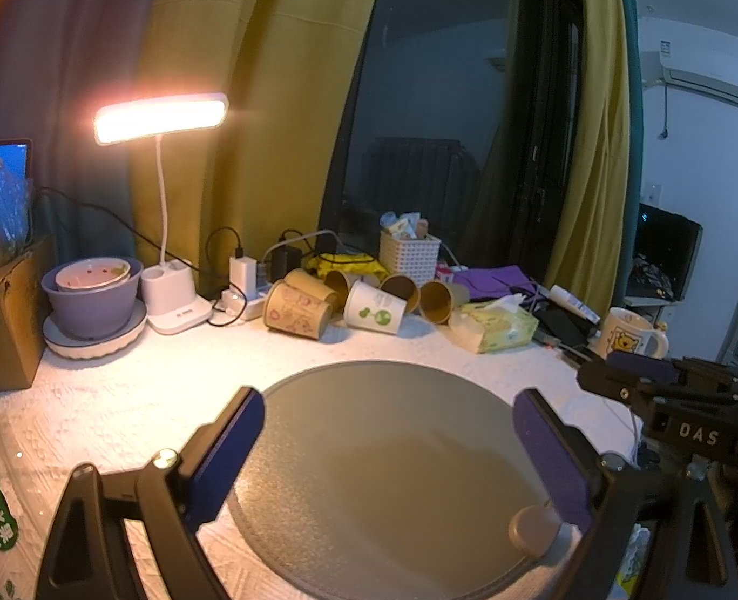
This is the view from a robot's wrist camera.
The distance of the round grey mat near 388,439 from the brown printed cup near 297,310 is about 22.5 cm.
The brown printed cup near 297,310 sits 44.8 cm from the camera.
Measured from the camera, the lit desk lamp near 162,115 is 25.9 cm away.
